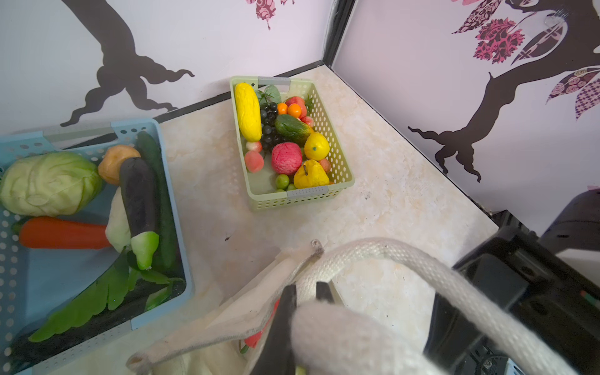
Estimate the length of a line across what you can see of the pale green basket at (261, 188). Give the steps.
Actual size: about 21.9 cm
Edges: (238, 144), (334, 129)
Size in the image = sqrt((334 - 238)^2 + (144 - 129)^2) = 97 px
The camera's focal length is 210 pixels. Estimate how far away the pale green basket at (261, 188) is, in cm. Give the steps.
Depth = focal length * actual size / size in the image = 210 * 21.9 / 97 = 47.4 cm
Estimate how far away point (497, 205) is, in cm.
61.6
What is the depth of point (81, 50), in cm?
34.1
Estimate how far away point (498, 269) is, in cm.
11.8
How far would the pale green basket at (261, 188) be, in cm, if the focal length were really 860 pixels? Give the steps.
Depth = focal length * actual size / size in the image = 860 * 21.9 / 97 = 194.2 cm
